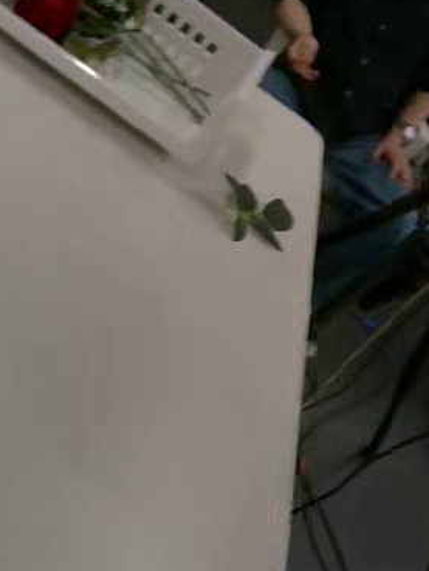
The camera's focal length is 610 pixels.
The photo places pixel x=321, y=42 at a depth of 1681 millimeters.
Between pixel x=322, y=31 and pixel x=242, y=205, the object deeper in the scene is pixel x=322, y=31.
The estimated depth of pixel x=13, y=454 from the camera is 395 millimeters.
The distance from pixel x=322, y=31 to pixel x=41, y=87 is 1197 millimeters.
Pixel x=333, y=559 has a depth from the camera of 1576 millimeters.
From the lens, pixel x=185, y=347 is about 558 millimeters away.
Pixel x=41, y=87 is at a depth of 693 millimeters.
